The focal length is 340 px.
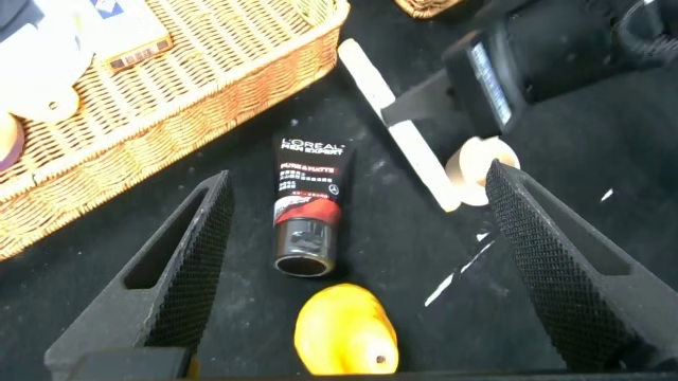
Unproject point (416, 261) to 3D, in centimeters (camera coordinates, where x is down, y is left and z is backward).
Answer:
(6.3, -7.3, -29.5)

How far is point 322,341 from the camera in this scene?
0.217 metres

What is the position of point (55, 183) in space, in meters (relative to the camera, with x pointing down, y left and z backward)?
(-0.004, 0.188, -0.230)

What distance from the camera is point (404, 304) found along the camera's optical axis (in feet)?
0.922

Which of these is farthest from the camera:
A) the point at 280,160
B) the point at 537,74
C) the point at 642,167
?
the point at 642,167

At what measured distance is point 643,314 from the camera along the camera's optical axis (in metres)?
0.066

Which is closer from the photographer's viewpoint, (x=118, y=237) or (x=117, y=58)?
(x=118, y=237)

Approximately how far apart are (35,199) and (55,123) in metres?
0.092

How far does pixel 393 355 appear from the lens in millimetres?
194

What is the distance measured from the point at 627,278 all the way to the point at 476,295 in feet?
0.772

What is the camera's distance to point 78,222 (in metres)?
0.272

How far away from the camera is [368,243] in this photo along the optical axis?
29.5 cm

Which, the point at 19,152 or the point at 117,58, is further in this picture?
the point at 117,58

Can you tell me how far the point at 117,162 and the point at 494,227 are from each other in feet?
1.052

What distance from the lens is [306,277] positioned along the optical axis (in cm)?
27.9

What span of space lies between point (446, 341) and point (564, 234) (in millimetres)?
221

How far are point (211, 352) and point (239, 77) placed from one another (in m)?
0.208

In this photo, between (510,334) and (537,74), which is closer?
(537,74)

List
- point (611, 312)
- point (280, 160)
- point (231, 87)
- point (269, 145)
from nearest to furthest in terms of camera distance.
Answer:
point (611, 312), point (231, 87), point (280, 160), point (269, 145)

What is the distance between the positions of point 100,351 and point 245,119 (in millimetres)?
279

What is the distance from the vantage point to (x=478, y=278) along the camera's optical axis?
0.296 metres

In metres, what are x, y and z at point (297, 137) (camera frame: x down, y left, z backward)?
(-0.049, 0.033, -0.321)

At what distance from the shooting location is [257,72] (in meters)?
0.273
